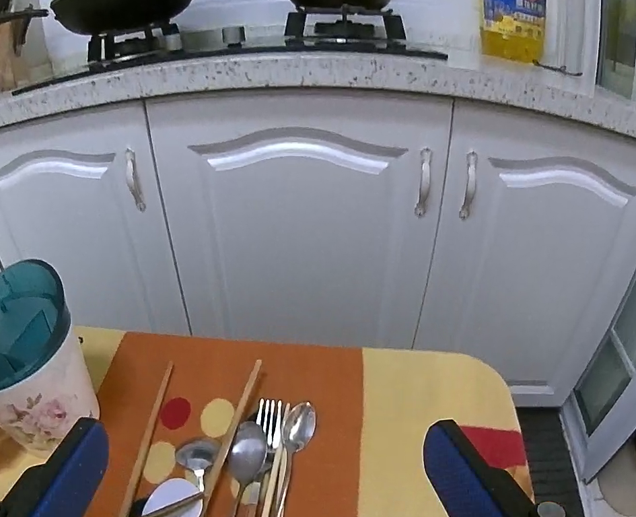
**Question:** is the spot at 159,342 further away than 21 cm from cam
Yes or no?
**Answer:** Yes.

**Question:** Where along the depth axis is the spot at 600,435, counting from the camera? No need to be exact.
**Answer:** I'd say 75 cm.

**Question:** does the spot at 494,125 sit further than 40 cm away from the lens
Yes or no?
**Answer:** Yes.

**Question:** The spot at 529,317 is it farther from camera than the spot at 87,470? Yes or no?
**Answer:** Yes.

**Question:** Let me check the distance from the spot at 87,470 to the spot at 159,342. No need to be exact.
**Answer:** They're about 36 cm apart.

**Question:** Give me the range from the camera to the spot at 575,486. No need to be exact.
**Answer:** Close to 78 cm.

**Question:** depth of the spot at 7,261
No need to be exact.
**Answer:** Close to 74 cm.

